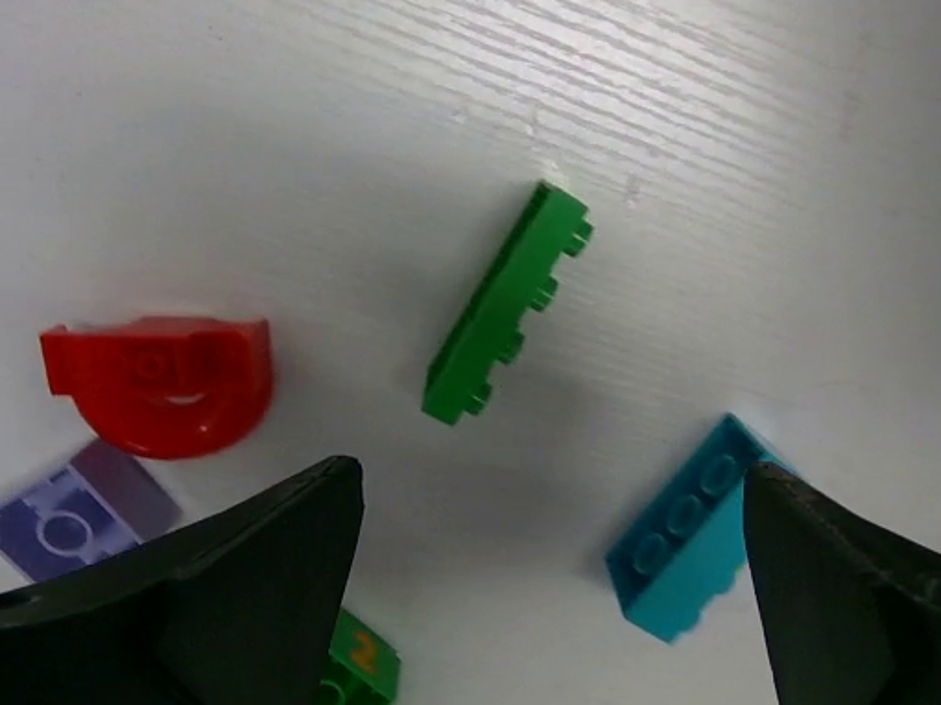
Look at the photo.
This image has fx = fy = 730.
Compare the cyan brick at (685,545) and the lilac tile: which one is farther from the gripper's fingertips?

lilac tile

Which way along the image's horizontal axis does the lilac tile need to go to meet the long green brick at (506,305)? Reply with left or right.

right

